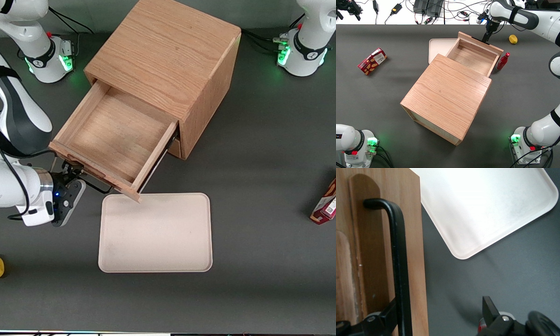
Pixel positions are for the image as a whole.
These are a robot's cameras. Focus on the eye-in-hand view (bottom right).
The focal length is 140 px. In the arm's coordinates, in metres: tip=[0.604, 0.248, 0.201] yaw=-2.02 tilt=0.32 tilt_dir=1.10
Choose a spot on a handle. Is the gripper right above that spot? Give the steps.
Handle: pixel (399, 255)
Going straight down, the gripper lands at: (471, 262)
Offset right in the picture ≈ -0.018 m
Offset up in the picture ≈ 0.056 m
Picture right, in the arm's axes = (cos(yaw), sin(yaw)) = (cos(-2.02), sin(-2.02)) = (-0.434, -0.901)
Picture up, in the arm's axes = (-sin(yaw), cos(yaw)) = (0.901, -0.434)
Move = offset right × picture right + offset up × picture up = -0.018 × (-0.434, -0.901) + 0.056 × (0.901, -0.434) = (0.058, -0.008) m
New position = tip + move = (0.604, 0.248) + (0.058, -0.008) = (0.662, 0.240) m
Distance to move = √(0.058² + (-0.008)²) = 0.059 m
Lined up (within 0.02 m)? 0.059 ≥ 0.02, so no
